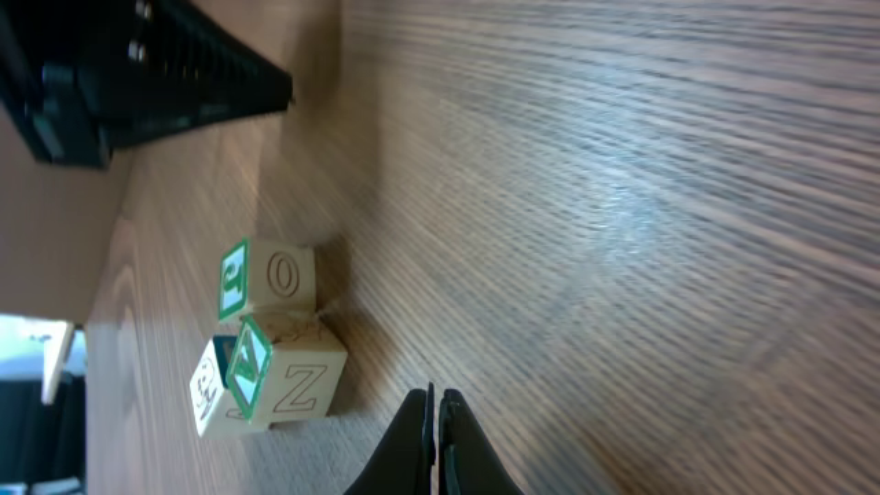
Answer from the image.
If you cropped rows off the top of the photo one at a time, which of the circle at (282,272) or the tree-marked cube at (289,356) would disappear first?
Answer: the circle
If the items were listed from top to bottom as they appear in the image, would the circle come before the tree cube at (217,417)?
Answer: yes
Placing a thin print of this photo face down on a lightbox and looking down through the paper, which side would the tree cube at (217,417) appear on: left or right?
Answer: right
